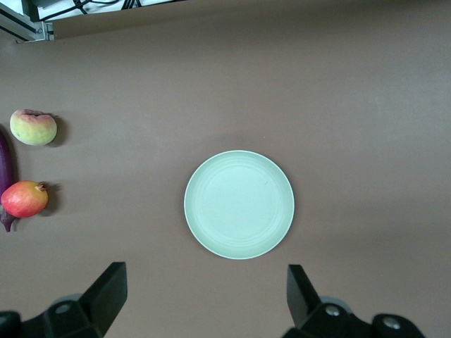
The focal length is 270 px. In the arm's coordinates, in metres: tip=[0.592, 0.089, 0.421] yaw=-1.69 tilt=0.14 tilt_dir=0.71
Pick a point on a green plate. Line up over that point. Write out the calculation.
Green plate: pixel (239, 204)
Spot straight below the gripper: (241, 194)
Gap right in the image ≈ -0.004 m
Gap up in the image ≈ -0.022 m
Image right, in the arm's axes = (cos(yaw), sin(yaw)) = (cos(-1.69), sin(-1.69)) = (-0.119, -0.993)
Image up, in the arm's axes = (-sin(yaw), cos(yaw)) = (0.993, -0.119)
Move = gap right × image right + gap up × image up = -0.004 × (-0.119, -0.993) + (-0.022) × (0.993, -0.119) = (-0.021, 0.007) m
Goal = tip + move = (0.592, 0.089) + (-0.021, 0.007) = (0.571, 0.096) m
Distance to move = √((-0.021)² + 0.007²) = 0.022 m
Lined up before the move (within 0.02 m)? 0.022 ≥ 0.02, so no
